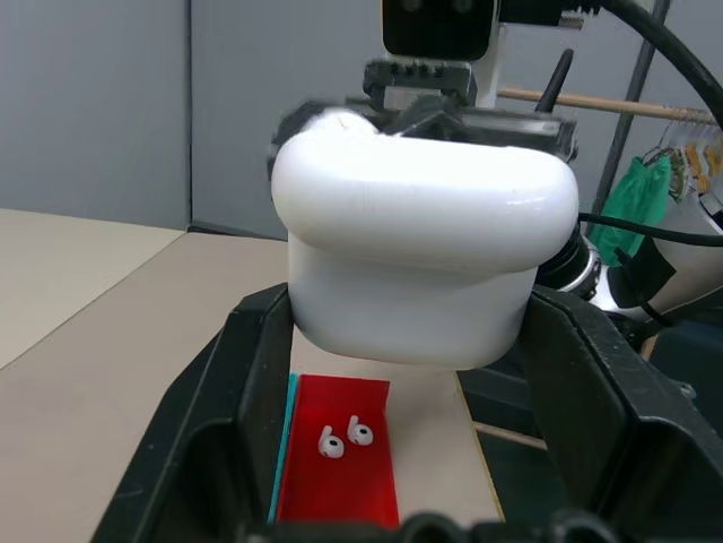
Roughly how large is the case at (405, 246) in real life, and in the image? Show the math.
Actual span ≈ 4.8 cm
Opposite edges: (283, 222), (535, 272)
Span in pixels = sqrt((535 - 283)^2 + (272 - 222)^2) = 257 px
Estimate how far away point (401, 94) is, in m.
0.165
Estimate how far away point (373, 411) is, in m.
0.347
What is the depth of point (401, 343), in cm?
9.3
